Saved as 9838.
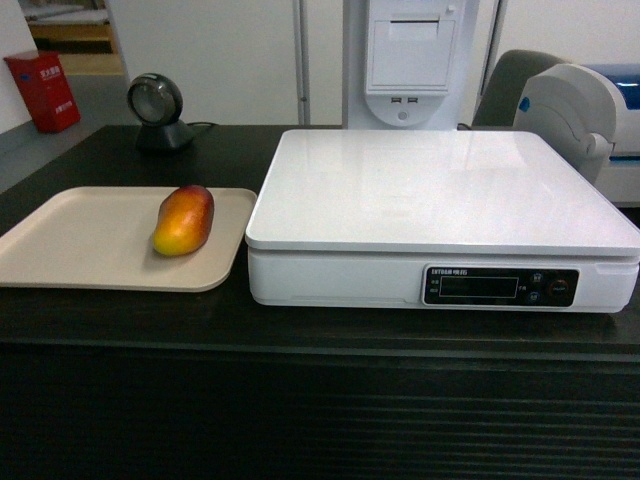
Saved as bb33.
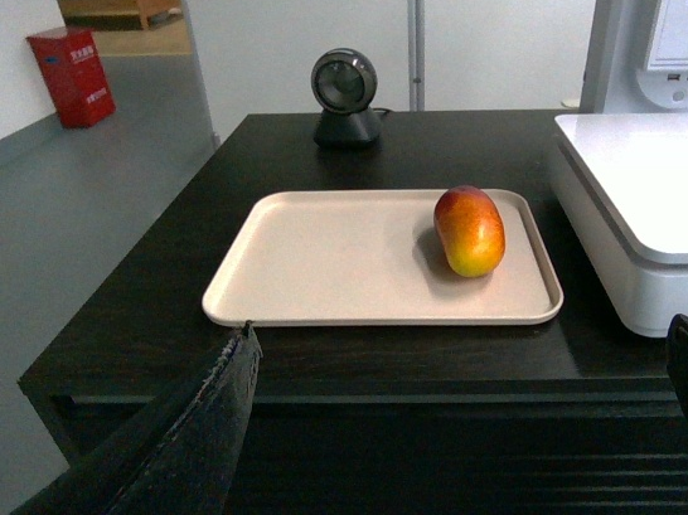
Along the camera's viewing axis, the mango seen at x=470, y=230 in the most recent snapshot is 44.7 cm out.
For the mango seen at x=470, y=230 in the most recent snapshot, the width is 6.1 cm.
